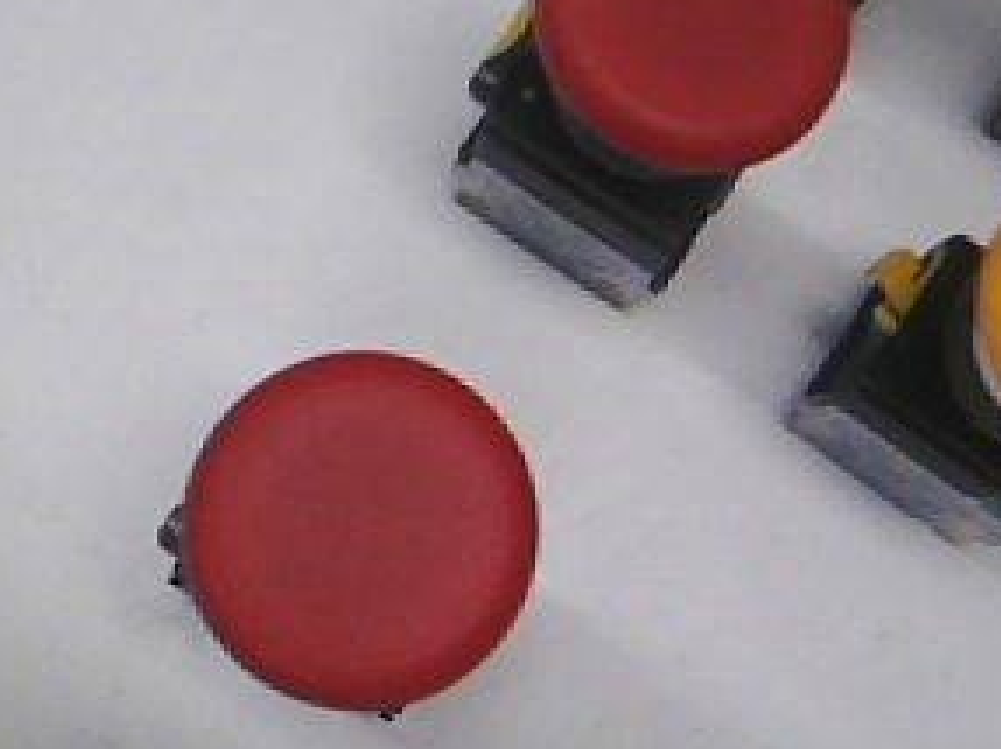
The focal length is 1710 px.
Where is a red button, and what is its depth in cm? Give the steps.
Position in the image: (358, 505)
Edges: (281, 689), (439, 372)
Size in the image = sqrt((439 - 281)**2 + (689 - 372)**2) = 354 px
Actual size ~ 3.7 cm
Depth = focal length * actual size / size in the image = 1710 * 3.7 / 354 = 17.9 cm
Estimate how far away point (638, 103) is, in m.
0.199
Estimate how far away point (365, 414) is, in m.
0.185
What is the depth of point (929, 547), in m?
0.269
